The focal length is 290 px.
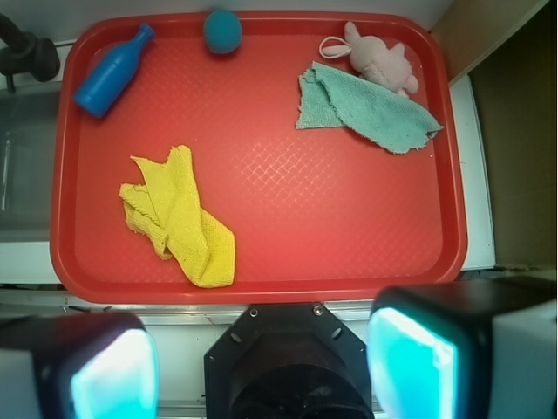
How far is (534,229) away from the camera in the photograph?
266 millimetres

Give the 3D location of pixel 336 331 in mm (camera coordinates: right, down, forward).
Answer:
(70, 113, 275)

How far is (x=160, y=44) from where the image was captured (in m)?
0.32

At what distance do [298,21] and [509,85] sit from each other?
240 millimetres

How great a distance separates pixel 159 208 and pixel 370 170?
0.23 meters

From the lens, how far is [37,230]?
0.30 metres

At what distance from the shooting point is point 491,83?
0.30 m

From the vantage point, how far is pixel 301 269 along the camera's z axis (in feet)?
0.98

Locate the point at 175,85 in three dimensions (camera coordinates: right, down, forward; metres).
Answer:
(-0.100, -0.144, 0.316)

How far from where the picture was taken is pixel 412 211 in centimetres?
30.9

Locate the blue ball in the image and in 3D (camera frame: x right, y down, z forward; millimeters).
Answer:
(222, 30), at (-45, -193, 296)

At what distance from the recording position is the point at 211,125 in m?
0.31

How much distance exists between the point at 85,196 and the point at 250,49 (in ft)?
0.81

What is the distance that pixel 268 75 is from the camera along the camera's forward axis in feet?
1.05

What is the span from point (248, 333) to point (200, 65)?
291 millimetres

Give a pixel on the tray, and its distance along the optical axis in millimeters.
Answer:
[261,292], 281 millimeters
